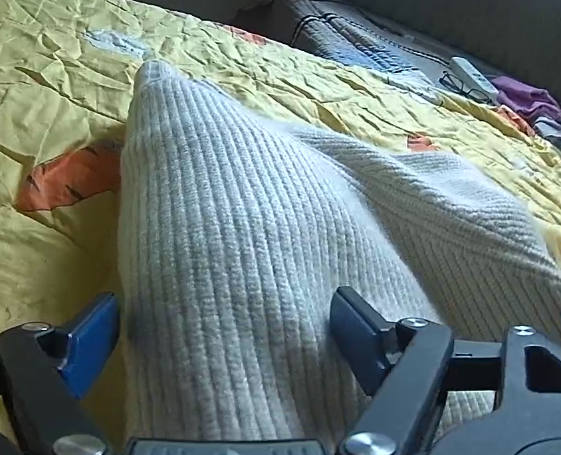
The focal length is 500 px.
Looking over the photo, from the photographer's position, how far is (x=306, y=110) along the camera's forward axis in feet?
1.638

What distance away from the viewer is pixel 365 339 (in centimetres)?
11.9

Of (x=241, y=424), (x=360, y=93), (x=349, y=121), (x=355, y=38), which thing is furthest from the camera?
(x=355, y=38)

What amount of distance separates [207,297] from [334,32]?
103.0 cm

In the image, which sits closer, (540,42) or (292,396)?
(292,396)

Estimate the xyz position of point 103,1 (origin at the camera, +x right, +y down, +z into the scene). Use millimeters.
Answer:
(-219, -282, 548)

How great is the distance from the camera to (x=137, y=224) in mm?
162

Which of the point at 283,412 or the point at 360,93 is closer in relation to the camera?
the point at 283,412

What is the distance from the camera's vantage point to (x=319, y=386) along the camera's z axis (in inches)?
5.17

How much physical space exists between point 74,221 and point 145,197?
9.3 centimetres

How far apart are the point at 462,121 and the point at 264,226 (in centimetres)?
69.6

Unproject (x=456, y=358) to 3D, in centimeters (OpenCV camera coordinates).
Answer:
(3.6, 2.7, 9.5)

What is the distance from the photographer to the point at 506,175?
2.063ft

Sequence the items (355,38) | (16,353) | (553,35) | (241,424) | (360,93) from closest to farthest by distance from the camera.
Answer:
(16,353)
(241,424)
(360,93)
(355,38)
(553,35)

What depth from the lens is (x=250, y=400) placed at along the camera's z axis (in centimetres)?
12.3

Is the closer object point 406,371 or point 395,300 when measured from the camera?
point 406,371

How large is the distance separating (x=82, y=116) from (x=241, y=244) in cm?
23.2

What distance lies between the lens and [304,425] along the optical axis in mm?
125

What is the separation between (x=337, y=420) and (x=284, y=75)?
502 mm

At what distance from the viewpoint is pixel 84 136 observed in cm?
30.7

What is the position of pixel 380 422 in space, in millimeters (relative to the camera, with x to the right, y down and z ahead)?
(16, 30, 71)

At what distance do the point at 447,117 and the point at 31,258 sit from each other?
2.178 ft

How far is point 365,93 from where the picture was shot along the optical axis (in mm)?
659
